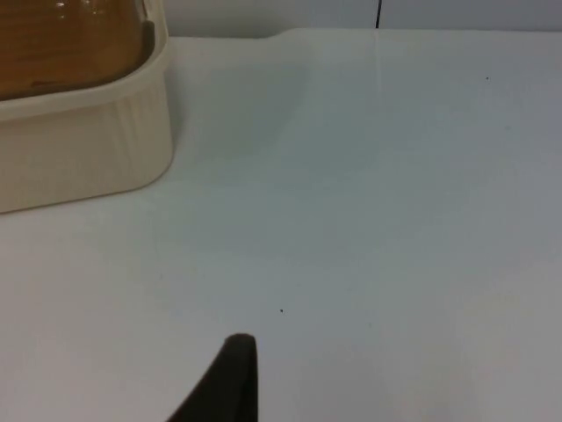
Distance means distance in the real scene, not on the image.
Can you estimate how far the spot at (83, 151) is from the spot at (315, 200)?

About 218 millimetres

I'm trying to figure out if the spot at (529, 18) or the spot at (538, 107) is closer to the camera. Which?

The spot at (538, 107)

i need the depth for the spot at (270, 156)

About 569 millimetres

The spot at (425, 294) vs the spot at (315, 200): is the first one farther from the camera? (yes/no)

No

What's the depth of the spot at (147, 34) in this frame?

About 484 millimetres

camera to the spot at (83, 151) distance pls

About 474 millimetres

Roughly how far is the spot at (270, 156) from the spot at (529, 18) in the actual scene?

About 423 millimetres

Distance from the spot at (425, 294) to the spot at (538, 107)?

About 308 millimetres

